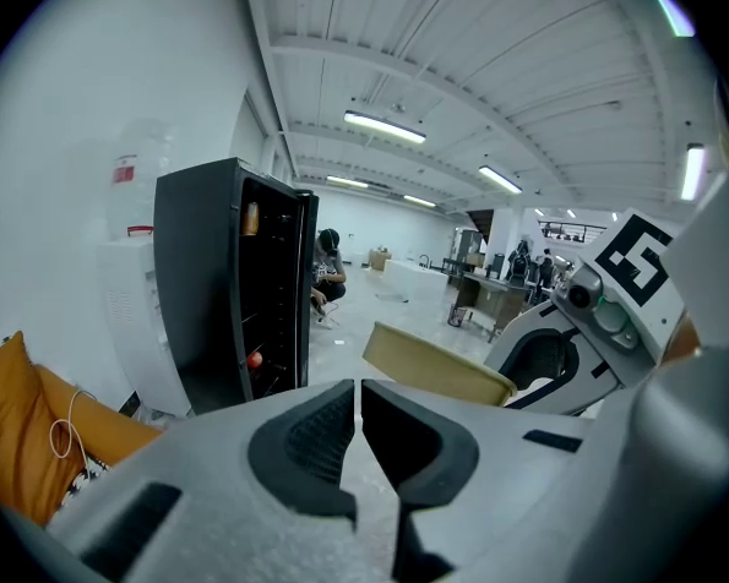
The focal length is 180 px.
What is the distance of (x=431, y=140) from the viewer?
98.51 inches

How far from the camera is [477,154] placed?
253.4 cm

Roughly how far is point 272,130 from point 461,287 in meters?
4.058

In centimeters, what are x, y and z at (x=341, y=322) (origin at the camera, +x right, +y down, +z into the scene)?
(-25.7, 34.8, 202.5)

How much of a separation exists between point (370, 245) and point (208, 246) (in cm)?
505.5

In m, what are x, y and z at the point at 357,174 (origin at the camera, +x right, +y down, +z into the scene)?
(-0.166, -3.007, 4.277)

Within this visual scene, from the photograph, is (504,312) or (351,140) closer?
(504,312)

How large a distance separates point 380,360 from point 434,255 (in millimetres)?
5725

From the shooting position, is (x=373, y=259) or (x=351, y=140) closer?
(x=351, y=140)

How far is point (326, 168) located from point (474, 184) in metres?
3.535

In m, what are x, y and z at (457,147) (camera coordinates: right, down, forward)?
(1.607, -2.437, 2.502)

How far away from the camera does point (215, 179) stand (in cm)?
29.2

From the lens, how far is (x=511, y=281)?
2340mm

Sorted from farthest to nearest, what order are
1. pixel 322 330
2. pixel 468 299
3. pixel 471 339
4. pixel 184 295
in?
pixel 468 299, pixel 471 339, pixel 322 330, pixel 184 295

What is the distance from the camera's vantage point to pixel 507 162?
7.862 feet

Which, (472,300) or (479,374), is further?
(472,300)

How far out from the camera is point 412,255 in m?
5.320

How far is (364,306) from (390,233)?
3.294m

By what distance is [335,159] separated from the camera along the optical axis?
386.0 centimetres

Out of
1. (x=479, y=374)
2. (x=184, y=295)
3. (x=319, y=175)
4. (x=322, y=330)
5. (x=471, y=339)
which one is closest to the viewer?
(x=479, y=374)

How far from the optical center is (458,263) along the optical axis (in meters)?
5.037

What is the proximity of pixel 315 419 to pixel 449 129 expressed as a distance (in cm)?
339.3

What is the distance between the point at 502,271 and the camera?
4.046 metres
